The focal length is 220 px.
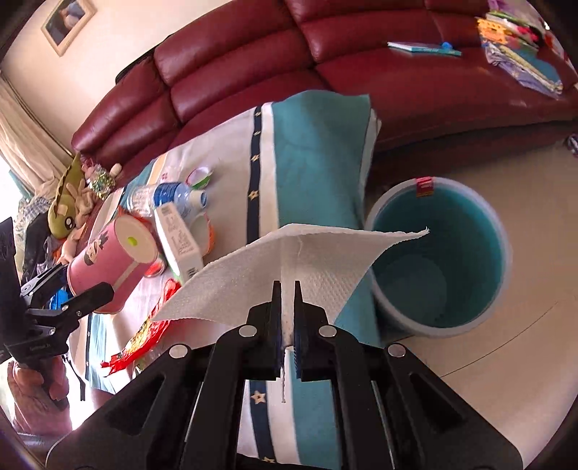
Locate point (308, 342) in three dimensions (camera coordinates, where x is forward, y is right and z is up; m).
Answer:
(0.075, 0.008, -0.040)

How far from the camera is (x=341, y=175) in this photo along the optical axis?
0.985 feet

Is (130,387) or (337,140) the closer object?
(130,387)

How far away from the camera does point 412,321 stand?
0.210m

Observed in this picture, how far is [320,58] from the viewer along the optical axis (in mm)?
739

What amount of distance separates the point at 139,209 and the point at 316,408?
1.315 feet

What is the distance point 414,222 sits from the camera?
1.146ft

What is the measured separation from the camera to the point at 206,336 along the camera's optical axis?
23.8 centimetres

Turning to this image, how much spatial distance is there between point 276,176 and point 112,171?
1.048 m

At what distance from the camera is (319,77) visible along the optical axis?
700mm

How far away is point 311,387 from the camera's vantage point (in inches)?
6.78

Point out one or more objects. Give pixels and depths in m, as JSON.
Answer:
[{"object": "teal bin", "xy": [444, 253], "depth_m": 0.378}, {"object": "white paper towel", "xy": [289, 253], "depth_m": 0.123}]

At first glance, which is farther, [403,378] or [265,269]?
[265,269]

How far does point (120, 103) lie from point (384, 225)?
1.369 m

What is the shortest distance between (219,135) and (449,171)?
2.815 feet

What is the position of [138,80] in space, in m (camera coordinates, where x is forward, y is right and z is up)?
(0.766, -0.781, 0.807)

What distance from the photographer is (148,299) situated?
30.9 cm
